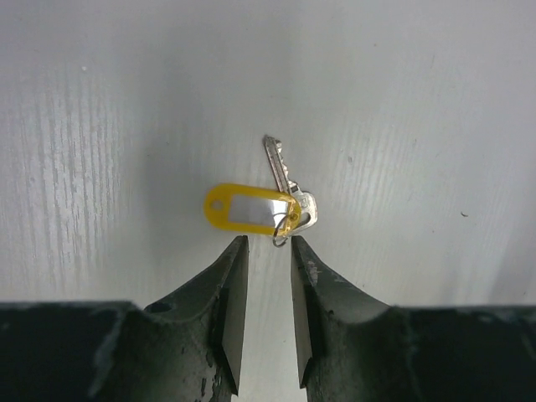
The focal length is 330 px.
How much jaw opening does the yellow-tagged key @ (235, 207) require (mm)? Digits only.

22

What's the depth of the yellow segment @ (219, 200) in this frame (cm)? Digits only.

15.3

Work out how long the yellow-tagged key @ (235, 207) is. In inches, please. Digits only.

1.9

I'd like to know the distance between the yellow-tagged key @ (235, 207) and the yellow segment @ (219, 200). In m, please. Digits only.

0.009

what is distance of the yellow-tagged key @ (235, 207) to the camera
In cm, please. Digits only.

15.7

